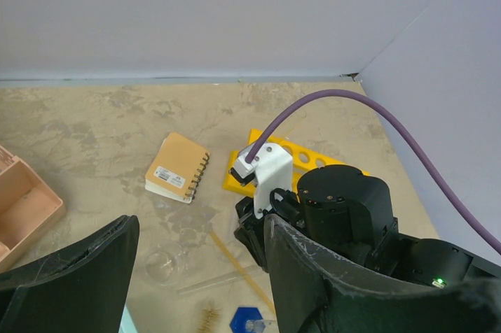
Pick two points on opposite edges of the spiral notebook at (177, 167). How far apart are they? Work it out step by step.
Physical size ~ 8.3 cm
Edges: (155, 158), (201, 177)
Apparent size = sqrt((201 - 155)**2 + (177 - 158)**2) = 50 px
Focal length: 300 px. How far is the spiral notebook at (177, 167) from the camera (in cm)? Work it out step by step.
Depth = focal length * physical size / apparent size = 300 * 8.3 / 50 = 49.8 cm
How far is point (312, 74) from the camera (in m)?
0.741
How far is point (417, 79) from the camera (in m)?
0.671
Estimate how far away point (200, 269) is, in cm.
46.3
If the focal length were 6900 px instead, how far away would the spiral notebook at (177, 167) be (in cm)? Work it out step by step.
Depth = focal length * physical size / apparent size = 6900 * 8.3 / 50 = 1145.4 cm
